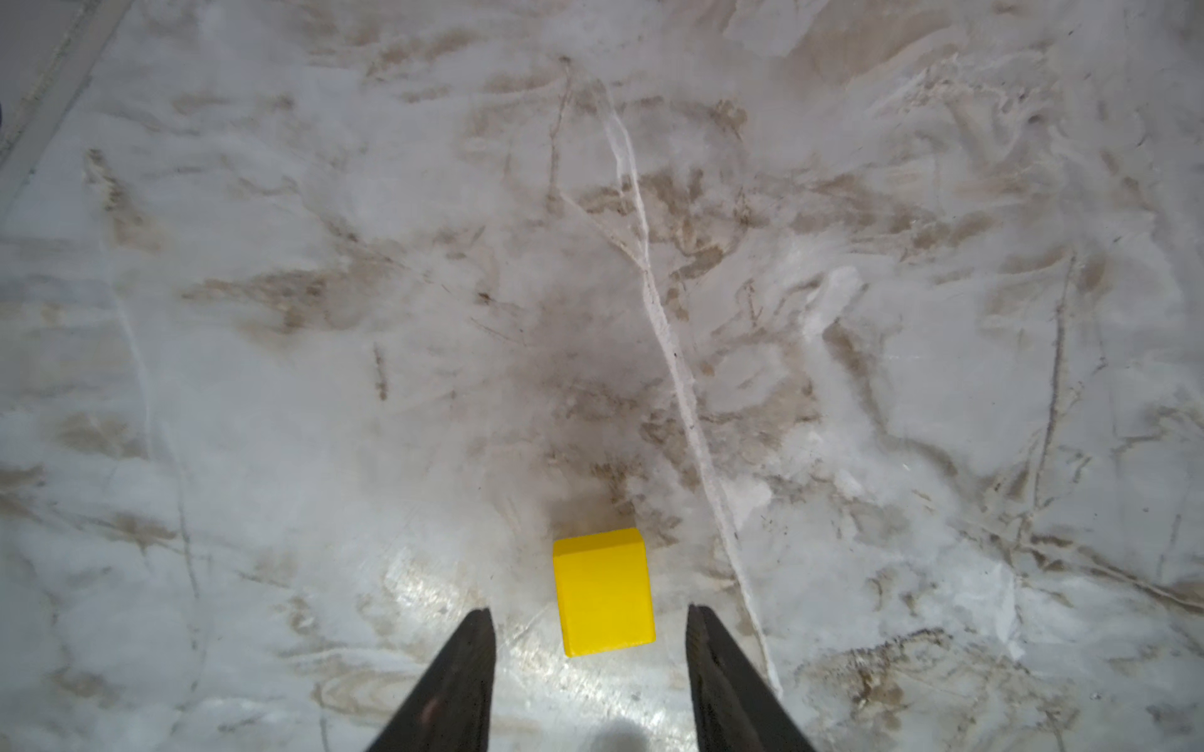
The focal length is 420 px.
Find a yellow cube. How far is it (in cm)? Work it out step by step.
Pixel: (604, 591)
Opposite edges: (557, 598), (650, 586)
Span in pixels = sqrt((650 - 557)^2 + (598 - 586)^2) = 94 px
True span ≈ 3.0 cm
Distance = focal length * true span / span in pixels = 420 * 3.0 / 94 = 13.4 cm
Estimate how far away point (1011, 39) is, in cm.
15.8
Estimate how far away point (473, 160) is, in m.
0.15
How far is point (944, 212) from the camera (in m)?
0.16
